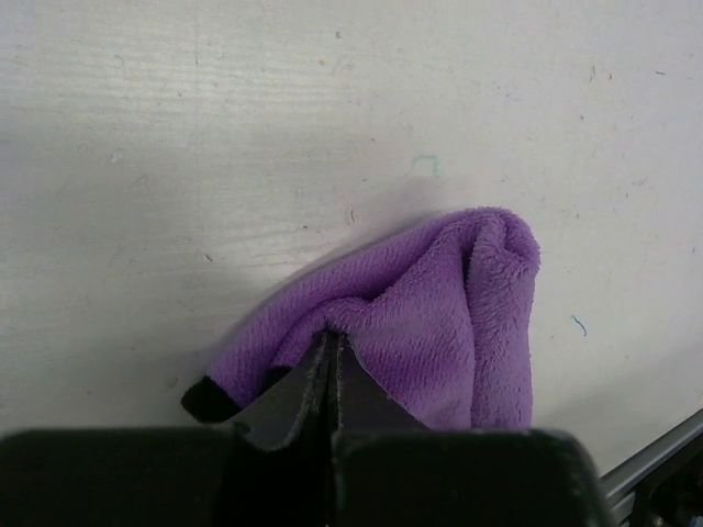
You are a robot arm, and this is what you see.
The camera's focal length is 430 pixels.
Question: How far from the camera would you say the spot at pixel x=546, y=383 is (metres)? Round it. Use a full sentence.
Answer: The range from the camera to the spot at pixel x=546, y=383 is 0.24 metres.

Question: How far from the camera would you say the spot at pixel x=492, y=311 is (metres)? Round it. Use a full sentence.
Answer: The range from the camera to the spot at pixel x=492, y=311 is 0.14 metres.

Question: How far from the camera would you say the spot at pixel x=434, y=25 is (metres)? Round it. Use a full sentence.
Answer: The range from the camera to the spot at pixel x=434, y=25 is 0.15 metres.

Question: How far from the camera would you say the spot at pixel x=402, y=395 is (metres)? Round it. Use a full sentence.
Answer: The range from the camera to the spot at pixel x=402, y=395 is 0.14 metres.

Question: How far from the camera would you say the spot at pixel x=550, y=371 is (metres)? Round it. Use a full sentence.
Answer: The range from the camera to the spot at pixel x=550, y=371 is 0.24 metres.

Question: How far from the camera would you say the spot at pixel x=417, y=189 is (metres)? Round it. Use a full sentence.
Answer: The range from the camera to the spot at pixel x=417, y=189 is 0.16 metres.

